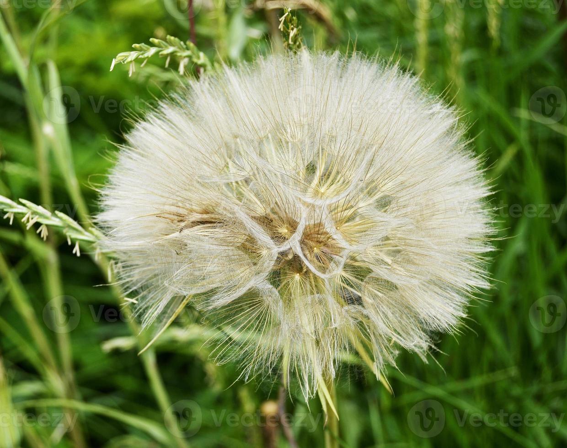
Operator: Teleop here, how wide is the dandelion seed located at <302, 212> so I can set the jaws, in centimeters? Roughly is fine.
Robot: 8 cm.
